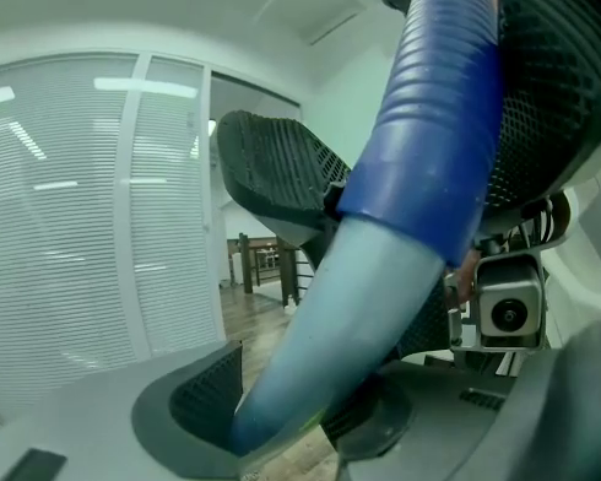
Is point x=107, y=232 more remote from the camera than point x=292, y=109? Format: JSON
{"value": false}

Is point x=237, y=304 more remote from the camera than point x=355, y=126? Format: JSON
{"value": true}

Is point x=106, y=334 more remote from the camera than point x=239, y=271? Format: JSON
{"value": false}

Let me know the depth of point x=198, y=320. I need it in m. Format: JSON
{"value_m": 0.96}

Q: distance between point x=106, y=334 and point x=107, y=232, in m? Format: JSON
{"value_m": 0.56}

